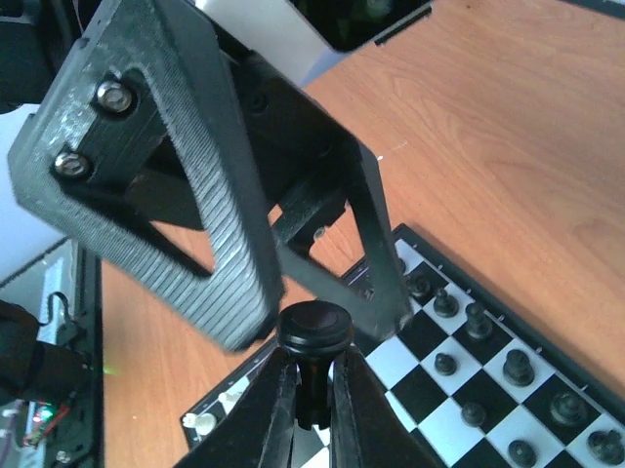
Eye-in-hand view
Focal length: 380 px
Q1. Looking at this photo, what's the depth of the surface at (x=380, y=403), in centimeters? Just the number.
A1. 6.3

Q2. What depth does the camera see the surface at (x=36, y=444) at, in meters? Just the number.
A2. 0.433

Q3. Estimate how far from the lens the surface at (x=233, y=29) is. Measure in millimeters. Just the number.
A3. 127

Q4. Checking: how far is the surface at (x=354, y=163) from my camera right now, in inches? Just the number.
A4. 6.0

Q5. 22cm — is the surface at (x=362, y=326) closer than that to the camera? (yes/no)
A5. yes

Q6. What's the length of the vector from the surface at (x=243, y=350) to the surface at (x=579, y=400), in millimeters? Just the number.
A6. 258

